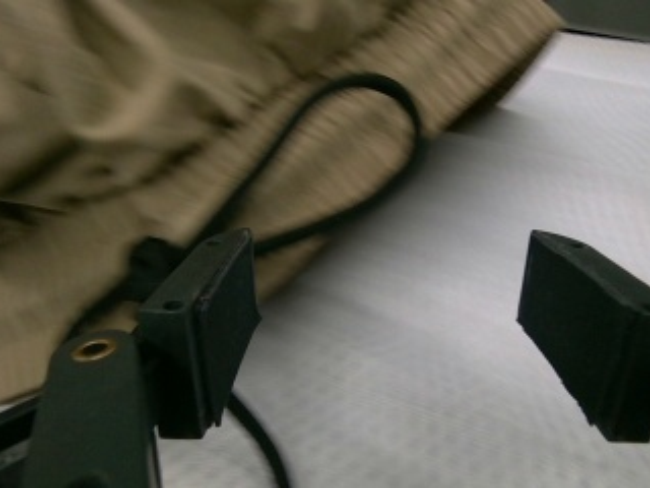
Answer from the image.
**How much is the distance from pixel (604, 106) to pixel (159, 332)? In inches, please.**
12

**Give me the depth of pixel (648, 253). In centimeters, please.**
18

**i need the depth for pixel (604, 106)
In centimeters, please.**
27

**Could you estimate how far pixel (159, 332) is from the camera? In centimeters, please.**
7

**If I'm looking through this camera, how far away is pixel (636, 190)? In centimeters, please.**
21

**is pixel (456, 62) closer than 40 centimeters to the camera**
yes

